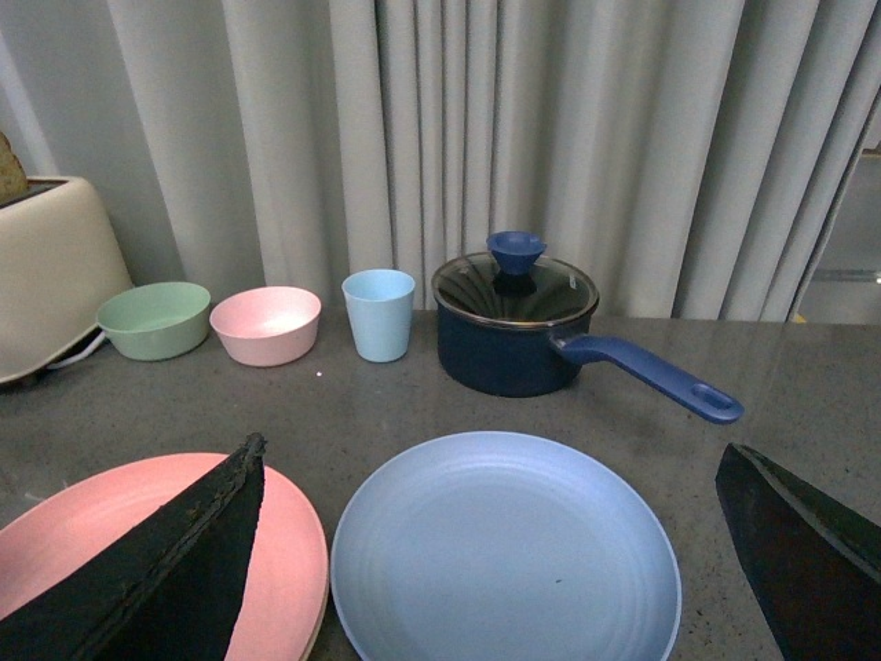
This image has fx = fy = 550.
lateral and vertical TCP move to the light blue plate @ column 490, row 544: 1 inch right, 10 inches down
nearer jaws the pink plate @ column 69, row 529 vs the long handle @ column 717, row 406: the long handle
jaw tips to the light blue plate @ column 490, row 544 forward along the gripper's pointing direction: 7 inches
